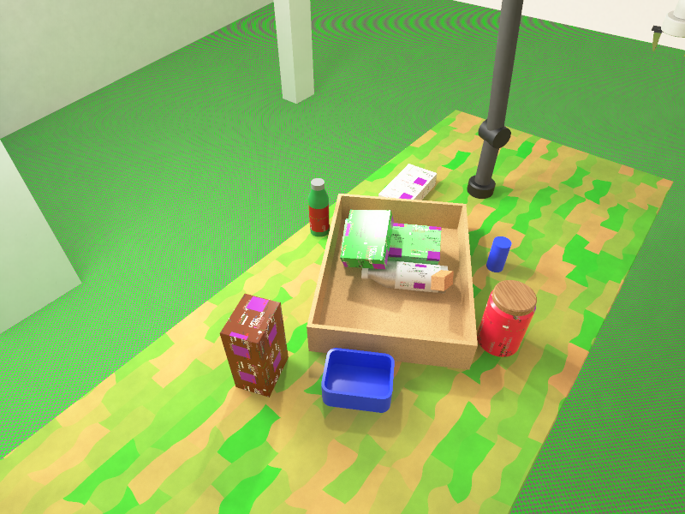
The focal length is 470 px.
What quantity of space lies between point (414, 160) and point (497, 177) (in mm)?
234

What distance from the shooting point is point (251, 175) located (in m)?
2.71

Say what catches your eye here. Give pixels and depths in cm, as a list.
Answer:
- box (367,239): 95.4 cm
- cylinder (498,254): 100.7 cm
- jar (506,318): 80.7 cm

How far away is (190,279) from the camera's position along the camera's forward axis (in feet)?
6.96

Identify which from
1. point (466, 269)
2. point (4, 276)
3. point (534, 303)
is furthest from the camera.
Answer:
point (4, 276)

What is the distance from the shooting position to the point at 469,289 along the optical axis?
0.91m

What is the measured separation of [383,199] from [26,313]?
5.516 feet

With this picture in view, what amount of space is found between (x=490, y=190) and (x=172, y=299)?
1430 millimetres

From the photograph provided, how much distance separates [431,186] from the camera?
1257 millimetres

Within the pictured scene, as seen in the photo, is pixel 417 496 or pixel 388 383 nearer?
pixel 417 496

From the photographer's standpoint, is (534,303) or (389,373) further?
(389,373)

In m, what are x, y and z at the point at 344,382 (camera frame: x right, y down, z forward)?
(0.004, 0.224, 0.845)

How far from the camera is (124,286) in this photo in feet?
6.87

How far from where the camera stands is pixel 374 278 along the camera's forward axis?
98.8 cm

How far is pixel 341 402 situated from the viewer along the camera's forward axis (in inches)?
31.50

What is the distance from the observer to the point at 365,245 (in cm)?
94.9

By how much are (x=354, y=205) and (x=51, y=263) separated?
1.48m

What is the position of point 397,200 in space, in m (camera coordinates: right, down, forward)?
(0.130, -0.132, 1.109)
